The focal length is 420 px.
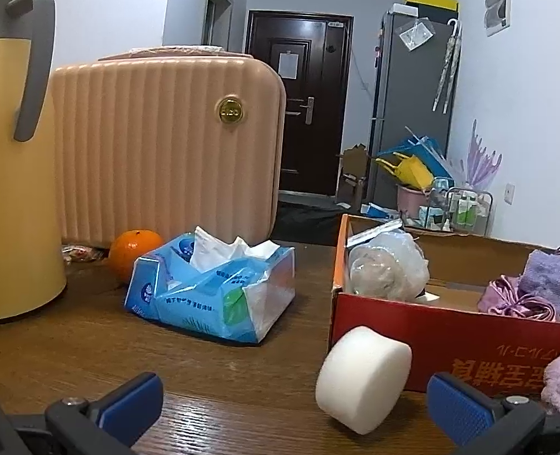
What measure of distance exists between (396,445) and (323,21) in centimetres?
473.6

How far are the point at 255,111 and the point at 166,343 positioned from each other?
0.246 meters

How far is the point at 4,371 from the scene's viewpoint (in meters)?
0.246

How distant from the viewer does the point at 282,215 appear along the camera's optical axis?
1.304 m

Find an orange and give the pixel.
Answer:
(135,248)

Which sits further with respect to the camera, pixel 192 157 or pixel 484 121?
pixel 484 121

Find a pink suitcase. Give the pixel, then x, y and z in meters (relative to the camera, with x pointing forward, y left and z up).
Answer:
(165, 148), at (0.434, 0.123, 0.087)

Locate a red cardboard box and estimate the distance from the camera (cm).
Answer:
[493,364], 25.1 cm

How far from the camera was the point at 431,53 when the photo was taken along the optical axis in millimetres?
2676

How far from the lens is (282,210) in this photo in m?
1.310

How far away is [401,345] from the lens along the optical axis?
8.88 inches

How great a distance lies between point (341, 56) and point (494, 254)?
436.8cm

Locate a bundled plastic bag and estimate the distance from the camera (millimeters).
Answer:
(388, 264), 304 millimeters

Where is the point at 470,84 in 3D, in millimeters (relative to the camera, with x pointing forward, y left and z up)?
(2378, -1206, 952)

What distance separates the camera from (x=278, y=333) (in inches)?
13.47

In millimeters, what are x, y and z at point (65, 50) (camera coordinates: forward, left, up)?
(2501, 1529, 1305)

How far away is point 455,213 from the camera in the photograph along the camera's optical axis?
1.844 metres

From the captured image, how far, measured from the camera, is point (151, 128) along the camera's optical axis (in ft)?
1.410

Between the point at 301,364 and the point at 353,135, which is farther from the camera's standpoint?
the point at 353,135

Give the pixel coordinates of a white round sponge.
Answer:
[363,378]

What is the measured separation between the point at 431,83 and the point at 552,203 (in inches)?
67.94

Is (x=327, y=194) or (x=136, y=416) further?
(x=327, y=194)

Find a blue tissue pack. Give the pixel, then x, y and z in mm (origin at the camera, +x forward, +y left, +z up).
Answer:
[215,292], at (325, 51, -51)
